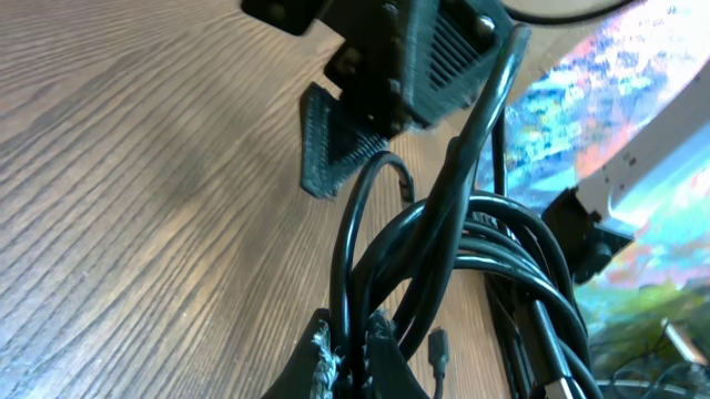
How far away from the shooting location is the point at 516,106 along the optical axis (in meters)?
0.93

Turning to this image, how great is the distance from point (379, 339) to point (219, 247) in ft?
0.69

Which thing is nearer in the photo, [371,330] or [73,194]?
[371,330]

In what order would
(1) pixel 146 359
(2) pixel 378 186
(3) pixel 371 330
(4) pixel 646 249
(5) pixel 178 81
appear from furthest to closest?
(4) pixel 646 249 > (2) pixel 378 186 > (5) pixel 178 81 > (1) pixel 146 359 > (3) pixel 371 330

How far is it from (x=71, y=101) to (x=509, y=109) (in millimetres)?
925

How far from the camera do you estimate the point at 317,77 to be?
571mm

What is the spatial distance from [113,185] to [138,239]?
0.04 metres

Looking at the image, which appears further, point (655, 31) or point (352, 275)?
point (655, 31)

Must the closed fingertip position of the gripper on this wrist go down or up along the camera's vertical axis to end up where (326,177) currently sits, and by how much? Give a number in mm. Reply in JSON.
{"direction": "up", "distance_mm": 47}

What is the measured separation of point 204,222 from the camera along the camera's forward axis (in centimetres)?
26.3

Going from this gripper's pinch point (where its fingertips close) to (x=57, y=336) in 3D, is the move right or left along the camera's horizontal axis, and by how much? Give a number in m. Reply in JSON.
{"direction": "left", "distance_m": 0.141}

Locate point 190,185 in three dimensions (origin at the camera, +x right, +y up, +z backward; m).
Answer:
(-0.127, 0.011, -0.276)

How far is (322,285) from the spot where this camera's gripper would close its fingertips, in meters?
0.21

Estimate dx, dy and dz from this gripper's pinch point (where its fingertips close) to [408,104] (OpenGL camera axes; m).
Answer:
(0.020, 0.069, -0.037)

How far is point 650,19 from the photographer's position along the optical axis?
2.573 feet

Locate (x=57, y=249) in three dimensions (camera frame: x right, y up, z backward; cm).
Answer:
(-16.0, -2.7, -19.1)

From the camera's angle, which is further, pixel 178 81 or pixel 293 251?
pixel 178 81

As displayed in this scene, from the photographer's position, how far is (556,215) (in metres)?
0.43

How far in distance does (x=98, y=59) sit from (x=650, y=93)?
1.09m

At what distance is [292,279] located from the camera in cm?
28.3

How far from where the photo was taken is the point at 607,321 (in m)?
1.33

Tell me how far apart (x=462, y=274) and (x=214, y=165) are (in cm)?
33.1

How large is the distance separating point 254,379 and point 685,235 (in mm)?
1363

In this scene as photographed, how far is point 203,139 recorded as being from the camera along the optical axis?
12.45 inches

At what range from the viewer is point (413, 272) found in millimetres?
95

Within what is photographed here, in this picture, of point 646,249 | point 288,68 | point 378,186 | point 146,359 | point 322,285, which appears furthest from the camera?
point 646,249

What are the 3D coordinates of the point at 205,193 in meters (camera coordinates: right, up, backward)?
(-0.117, 0.005, -0.281)
